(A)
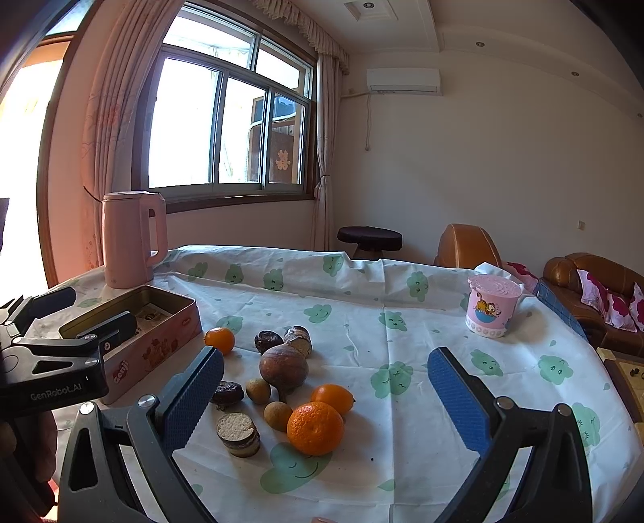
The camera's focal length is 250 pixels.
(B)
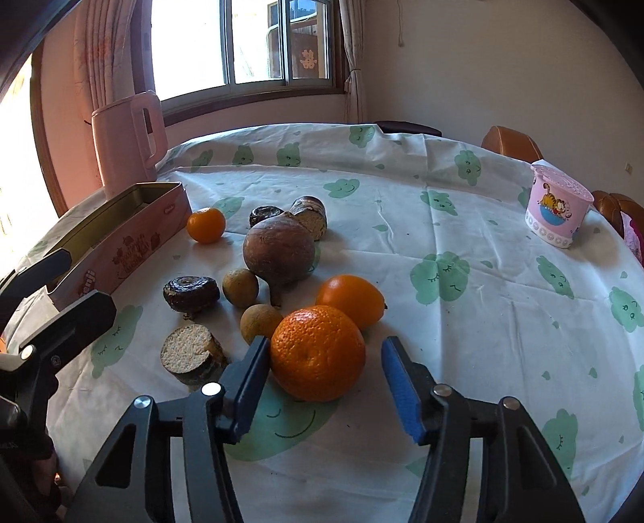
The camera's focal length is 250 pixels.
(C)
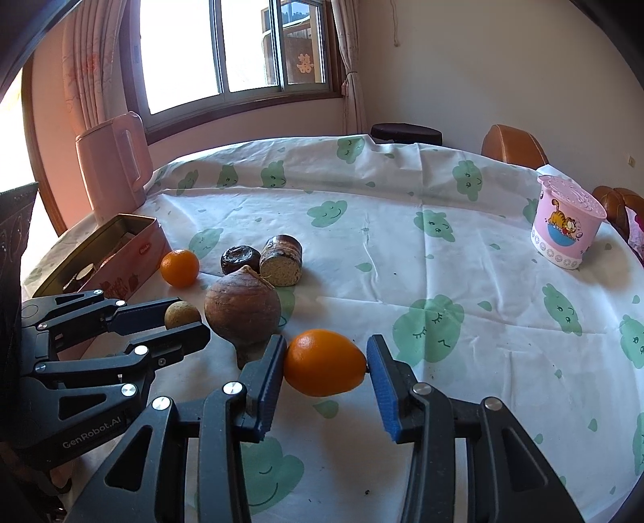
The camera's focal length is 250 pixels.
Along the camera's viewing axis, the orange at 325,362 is 0.103 meters out.
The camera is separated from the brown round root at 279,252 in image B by 0.151 meters.
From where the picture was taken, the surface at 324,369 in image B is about 0.098 meters away.
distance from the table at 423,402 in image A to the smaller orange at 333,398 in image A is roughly 0.103 meters
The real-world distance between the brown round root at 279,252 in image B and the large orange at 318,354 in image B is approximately 0.074 meters.
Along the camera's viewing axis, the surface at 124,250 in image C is 0.189 meters out.
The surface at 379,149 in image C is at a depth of 0.323 meters.
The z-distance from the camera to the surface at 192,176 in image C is 0.396 meters.
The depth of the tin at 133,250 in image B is 0.195 meters.
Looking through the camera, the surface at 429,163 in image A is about 2.150 meters away.
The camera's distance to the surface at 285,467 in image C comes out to 0.100 meters.
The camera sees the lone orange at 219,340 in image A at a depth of 0.282 meters.
